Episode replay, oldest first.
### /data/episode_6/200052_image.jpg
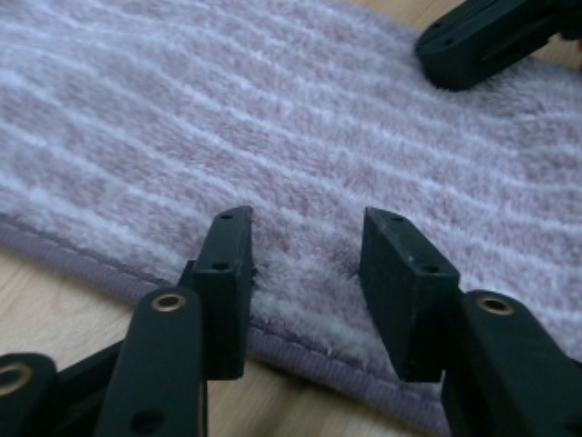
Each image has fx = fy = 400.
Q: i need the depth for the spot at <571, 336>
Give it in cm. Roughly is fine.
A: roughly 10 cm
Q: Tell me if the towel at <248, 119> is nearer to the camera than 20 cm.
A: yep
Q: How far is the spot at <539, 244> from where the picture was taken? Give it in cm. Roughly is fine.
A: roughly 12 cm
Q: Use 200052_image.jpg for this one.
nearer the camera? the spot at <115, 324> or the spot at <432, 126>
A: the spot at <115, 324>
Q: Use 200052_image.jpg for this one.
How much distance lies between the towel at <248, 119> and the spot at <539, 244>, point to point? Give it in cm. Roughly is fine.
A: roughly 10 cm
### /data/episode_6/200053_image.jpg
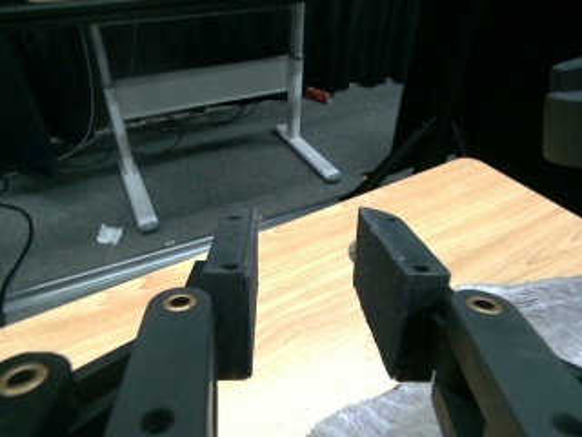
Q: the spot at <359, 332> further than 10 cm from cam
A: yep
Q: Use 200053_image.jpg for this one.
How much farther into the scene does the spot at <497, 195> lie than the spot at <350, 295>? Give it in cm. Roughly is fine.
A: roughly 13 cm
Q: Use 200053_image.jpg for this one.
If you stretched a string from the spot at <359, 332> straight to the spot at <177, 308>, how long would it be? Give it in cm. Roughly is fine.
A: roughly 30 cm
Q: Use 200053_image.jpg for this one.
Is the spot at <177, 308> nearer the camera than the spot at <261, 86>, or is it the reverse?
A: the spot at <177, 308>
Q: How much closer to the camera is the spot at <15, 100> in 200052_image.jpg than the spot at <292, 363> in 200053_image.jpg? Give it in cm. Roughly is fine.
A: 20 cm
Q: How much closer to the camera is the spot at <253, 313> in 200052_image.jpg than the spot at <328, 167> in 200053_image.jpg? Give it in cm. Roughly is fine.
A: 153 cm
